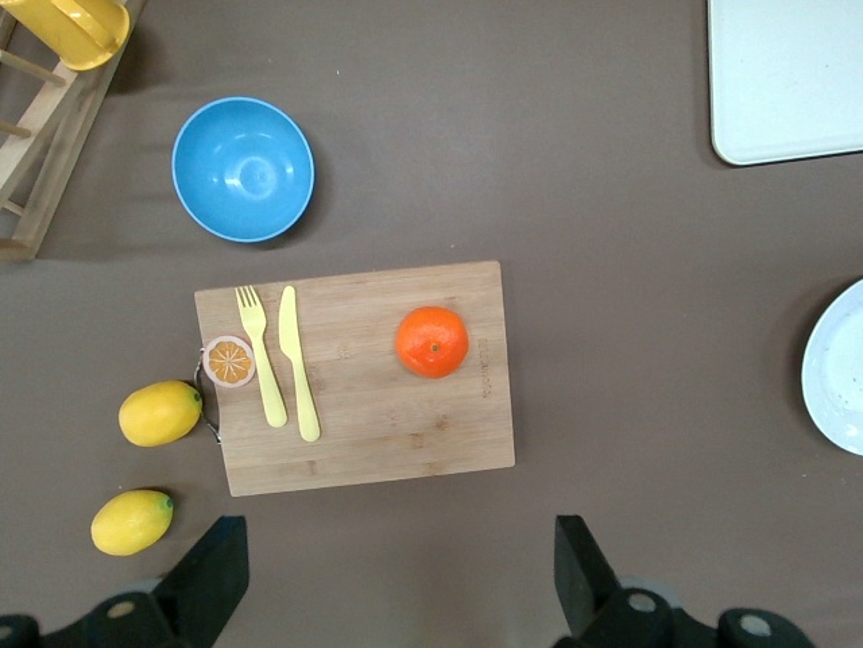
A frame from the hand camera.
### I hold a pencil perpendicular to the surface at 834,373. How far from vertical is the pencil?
about 3 deg

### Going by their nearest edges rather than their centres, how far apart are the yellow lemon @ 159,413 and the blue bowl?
about 16.0 centimetres

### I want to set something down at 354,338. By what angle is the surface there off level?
about 1 deg

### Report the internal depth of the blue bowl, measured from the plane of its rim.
about 4.1 centimetres

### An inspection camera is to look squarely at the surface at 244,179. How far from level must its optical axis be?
about 81 deg

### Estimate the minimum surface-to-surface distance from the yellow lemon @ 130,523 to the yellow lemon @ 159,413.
about 6.4 centimetres

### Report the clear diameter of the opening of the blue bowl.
about 12.5 centimetres

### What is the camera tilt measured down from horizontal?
about 81 deg

